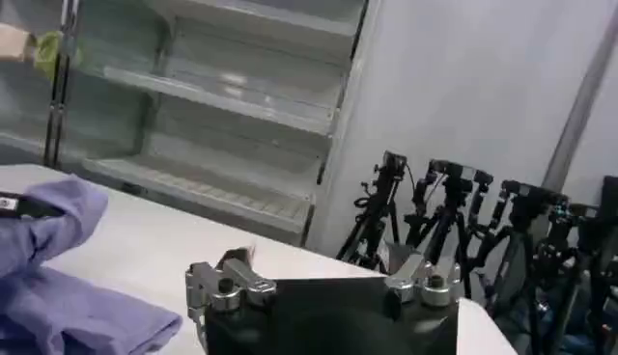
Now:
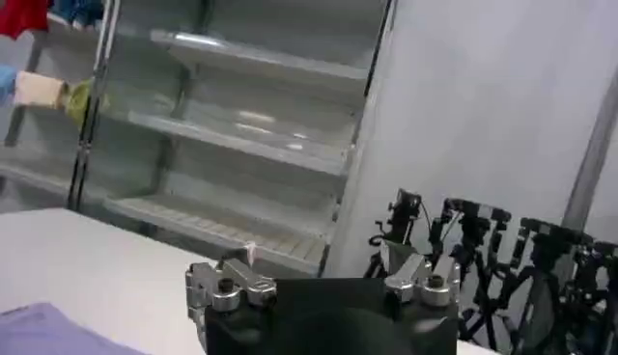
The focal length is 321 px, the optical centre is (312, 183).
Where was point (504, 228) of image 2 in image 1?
[486, 190]
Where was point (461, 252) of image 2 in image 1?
[443, 212]
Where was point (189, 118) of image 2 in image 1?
[171, 74]
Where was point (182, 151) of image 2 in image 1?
[164, 111]
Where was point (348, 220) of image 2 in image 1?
[333, 182]
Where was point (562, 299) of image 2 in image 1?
[535, 256]
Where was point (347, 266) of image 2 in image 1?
[332, 226]
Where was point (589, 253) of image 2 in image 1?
[563, 213]
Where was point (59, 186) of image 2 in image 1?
[34, 145]
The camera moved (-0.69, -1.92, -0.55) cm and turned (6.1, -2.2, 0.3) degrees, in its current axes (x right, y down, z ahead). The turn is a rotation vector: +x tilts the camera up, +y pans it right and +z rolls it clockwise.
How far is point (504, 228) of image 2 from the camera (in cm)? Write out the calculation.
Match in image 1: (486, 190)
Lens distortion: small
With the camera's turn undone = (486, 190) rotated by (-6.1, 2.2, -0.3) degrees = (504, 224)
Disparity in y = 224 - 228 = -4 px, too small to triangulate
Estimated depth ≈ 125.6 cm
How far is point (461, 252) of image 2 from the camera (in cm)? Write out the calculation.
Match in image 1: (443, 212)
Lens distortion: small
With the camera's turn undone = (443, 212) rotated by (-6.1, 2.2, -0.3) degrees = (460, 247)
Disparity in y = 247 - 252 = -5 px, too small to triangulate
Estimated depth ≈ 120.1 cm
